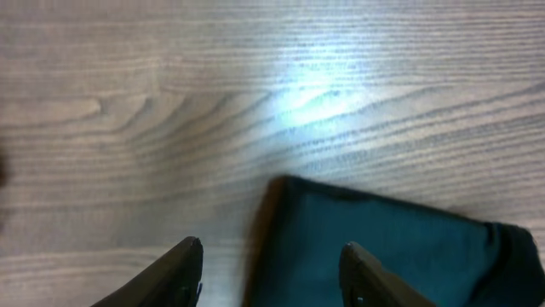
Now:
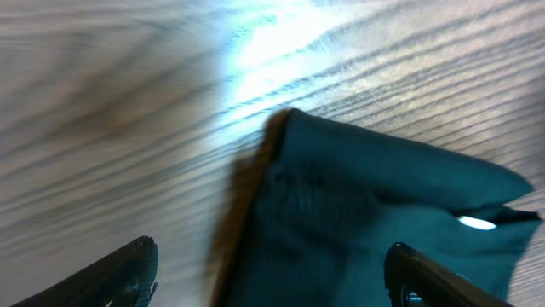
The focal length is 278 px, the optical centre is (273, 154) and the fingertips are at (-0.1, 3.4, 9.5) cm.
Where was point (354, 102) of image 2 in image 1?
[387, 150]
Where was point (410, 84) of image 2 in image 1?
[430, 143]
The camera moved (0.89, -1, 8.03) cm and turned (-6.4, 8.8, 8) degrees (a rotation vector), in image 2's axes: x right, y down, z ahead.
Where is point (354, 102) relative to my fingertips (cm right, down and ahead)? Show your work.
Match in image 1: (387, 150)
Lens distortion: small
With the camera's turn undone = (387, 150) rotated by (6.4, -8.8, -8) degrees = (337, 107)
Disparity in x = 337 - 354 = -17 px
Pixels from centre = 337 - 273 = 64 px
Depth = (focal length · move right - pixels from centre · move ahead) / disparity = (278 · 0.89 - 64 · 8.03) / (-17) = (247.42 - 513.92) / (-17) = -266.5 / (-17) = 15.7 cm
Right of the camera = (x - centre x) · depth / focal length = (354 - 273) · 15.7 / 278 = 4.6 cm
Down from the camera = (y - centre y) · depth / focal length = (102 - 154) · 15.7 / 278 = -2.9 cm
From the fingertips = (right, down, depth) - fingertips = (4.6, -2.9, 15.7) - (-0.1, 3.4, 9.5) = (4.7, -6.3, 6.2) cm
Would the fingertips close on that exact spot? no
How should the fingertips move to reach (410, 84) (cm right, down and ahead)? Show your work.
Match in image 1: (430, 143)
Lens distortion: small
With the camera's turn undone = (430, 143) rotated by (6.4, -8.8, -8) degrees = (375, 96)
Disparity in x = 375 - 410 = -35 px
Pixels from centre = 375 - 273 = 102 px
Depth = (focal length · move right - pixels from centre · move ahead) / disparity = (278 · 0.89 - 102 · 8.03) / (-35) = (247.42 - 819.06) / (-35) = -571.64 / (-35) = 16.3 cm
Right of the camera = (x - centre x) · depth / focal length = (410 - 273) · 16.3 / 278 = 8.0 cm
Down from the camera = (y - centre y) · depth / focal length = (84 - 154) · 16.3 / 278 = -4.1 cm
From the fingertips = (right, down, depth) - fingertips = (8.0, -4.1, 16.3) - (-0.1, 3.4, 9.5) = (8.1, -7.5, 6.8) cm
Would the fingertips close on that exact spot? no
